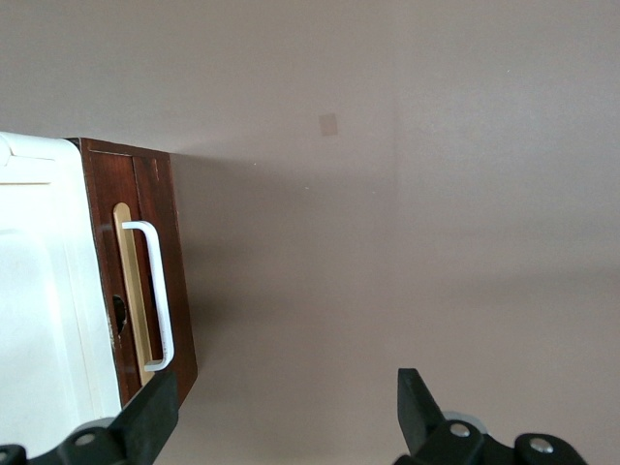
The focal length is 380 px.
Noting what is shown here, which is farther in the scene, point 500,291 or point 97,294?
point 500,291

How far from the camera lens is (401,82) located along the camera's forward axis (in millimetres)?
517

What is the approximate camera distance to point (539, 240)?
21.62 inches

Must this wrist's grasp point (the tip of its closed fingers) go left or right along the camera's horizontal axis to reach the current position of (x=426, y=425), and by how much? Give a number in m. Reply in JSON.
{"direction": "right", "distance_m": 0.046}

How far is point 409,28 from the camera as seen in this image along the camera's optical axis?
50.5cm

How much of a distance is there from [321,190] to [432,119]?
184 millimetres

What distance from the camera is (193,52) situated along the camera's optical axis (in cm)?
51.4

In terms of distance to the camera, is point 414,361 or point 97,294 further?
point 414,361

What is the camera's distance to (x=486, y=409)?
59.3 cm

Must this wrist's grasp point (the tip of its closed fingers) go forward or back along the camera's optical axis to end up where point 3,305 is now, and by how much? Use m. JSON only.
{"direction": "forward", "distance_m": 0.087}

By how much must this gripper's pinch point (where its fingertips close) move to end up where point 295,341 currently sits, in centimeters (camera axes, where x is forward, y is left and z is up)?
(41.4, 1.4, -10.7)

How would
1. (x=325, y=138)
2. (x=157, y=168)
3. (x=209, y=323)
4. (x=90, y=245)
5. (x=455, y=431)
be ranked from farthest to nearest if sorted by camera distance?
(x=209, y=323)
(x=325, y=138)
(x=157, y=168)
(x=90, y=245)
(x=455, y=431)

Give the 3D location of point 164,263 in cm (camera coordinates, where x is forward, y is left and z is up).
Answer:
(49.0, 19.4, -3.3)

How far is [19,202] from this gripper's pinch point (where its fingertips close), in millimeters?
238

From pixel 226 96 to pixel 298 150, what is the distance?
12.6 centimetres

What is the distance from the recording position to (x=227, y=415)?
0.599m

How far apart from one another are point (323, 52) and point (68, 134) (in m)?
0.379

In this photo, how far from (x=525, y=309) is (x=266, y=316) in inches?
15.45

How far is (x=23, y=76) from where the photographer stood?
0.522m

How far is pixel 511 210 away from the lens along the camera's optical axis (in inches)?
21.36

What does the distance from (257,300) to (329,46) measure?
0.377m

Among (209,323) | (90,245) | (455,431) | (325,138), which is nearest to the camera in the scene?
(455,431)

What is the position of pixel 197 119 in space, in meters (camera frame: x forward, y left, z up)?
(0.528, 0.163, 0.167)

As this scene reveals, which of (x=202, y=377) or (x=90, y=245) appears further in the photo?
(x=202, y=377)

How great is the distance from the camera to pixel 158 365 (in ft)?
1.395

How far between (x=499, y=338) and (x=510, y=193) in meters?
0.222

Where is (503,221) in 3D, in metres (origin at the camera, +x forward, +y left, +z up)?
(0.545, -0.277, 0.024)
